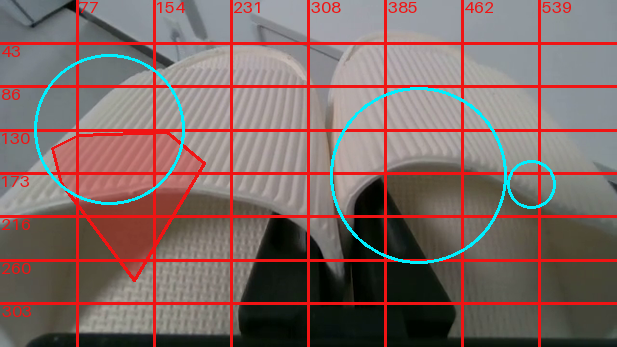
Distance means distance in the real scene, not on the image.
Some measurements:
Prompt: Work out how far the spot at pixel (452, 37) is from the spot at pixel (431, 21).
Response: 1.3 inches

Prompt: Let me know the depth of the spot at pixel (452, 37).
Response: 12.2 inches

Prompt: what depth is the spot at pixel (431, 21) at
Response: 12.8 inches

